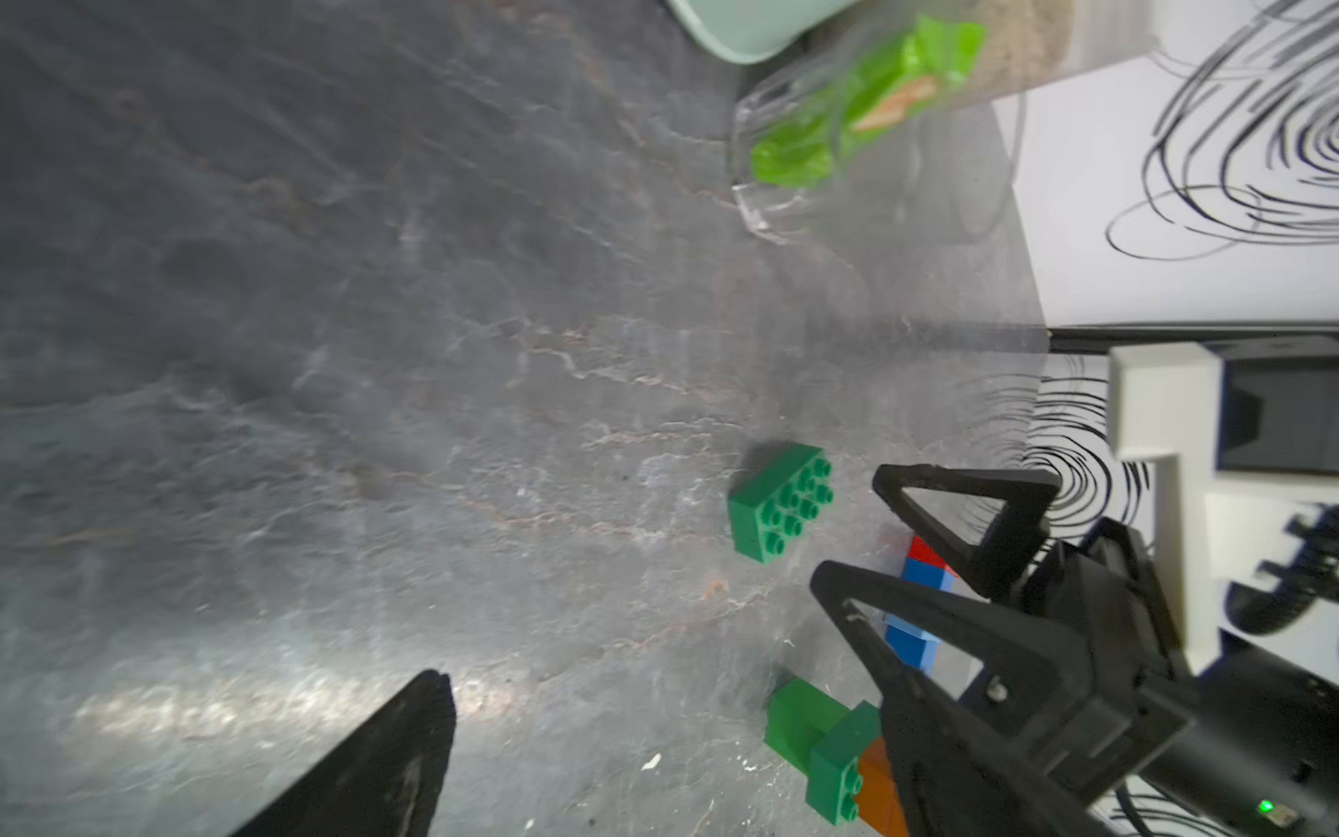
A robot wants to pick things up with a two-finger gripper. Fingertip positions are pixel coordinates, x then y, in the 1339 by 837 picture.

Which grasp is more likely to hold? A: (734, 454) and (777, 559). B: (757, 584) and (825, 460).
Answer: A

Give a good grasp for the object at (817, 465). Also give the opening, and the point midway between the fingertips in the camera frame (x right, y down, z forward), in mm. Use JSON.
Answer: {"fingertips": [[741, 569], [807, 430]], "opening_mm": 83, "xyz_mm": [61, 38, 256]}

